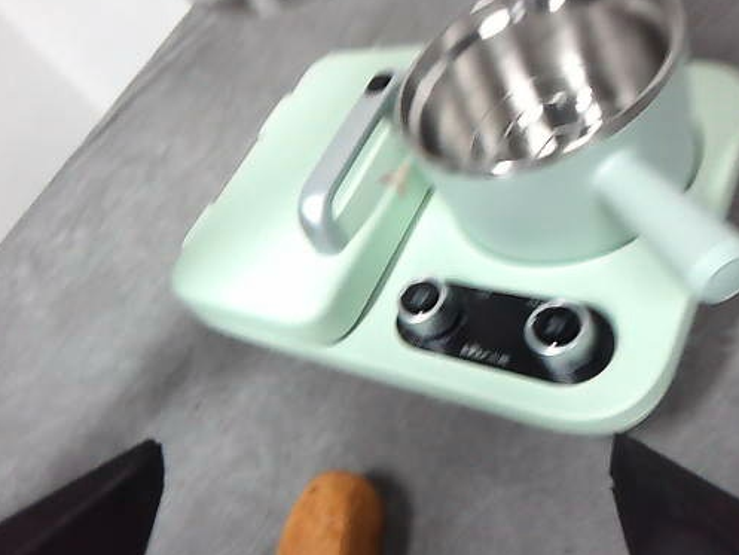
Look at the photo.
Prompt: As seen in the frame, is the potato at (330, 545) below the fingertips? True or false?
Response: True.

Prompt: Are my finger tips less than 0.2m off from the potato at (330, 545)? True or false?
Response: False.

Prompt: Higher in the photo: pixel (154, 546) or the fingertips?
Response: The fingertips.

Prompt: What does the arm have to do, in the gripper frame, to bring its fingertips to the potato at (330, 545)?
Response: Left: 0.031m, then down: 0.182m, then forward: 0.184m.

